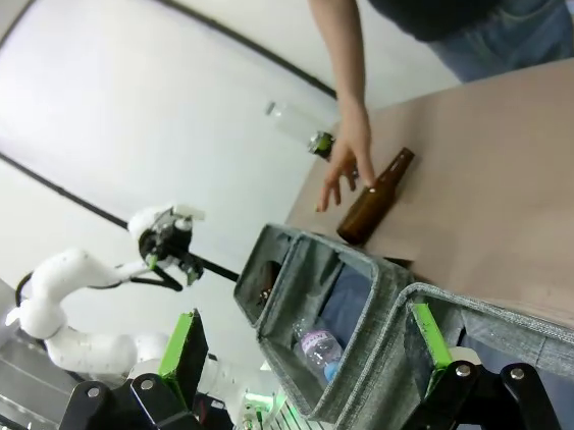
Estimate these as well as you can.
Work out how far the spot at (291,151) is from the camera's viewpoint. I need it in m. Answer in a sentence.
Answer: In this image, the depth of the spot at (291,151) is roughly 1.78 meters.
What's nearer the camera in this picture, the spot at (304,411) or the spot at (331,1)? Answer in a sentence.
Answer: Measured from the camera, the closer of the spot at (304,411) and the spot at (331,1) is the spot at (304,411).
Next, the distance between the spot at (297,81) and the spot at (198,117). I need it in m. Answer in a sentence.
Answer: The segment joining the spot at (297,81) and the spot at (198,117) has a length of 0.54 meters.
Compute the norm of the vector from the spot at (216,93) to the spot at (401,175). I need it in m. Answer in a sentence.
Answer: The spot at (216,93) and the spot at (401,175) are 1.27 meters apart.
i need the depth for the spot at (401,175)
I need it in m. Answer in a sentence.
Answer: From the viewpoint of this photo, the spot at (401,175) is 0.64 meters away.
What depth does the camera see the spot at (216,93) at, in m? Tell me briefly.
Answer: The depth of the spot at (216,93) is 1.67 meters.
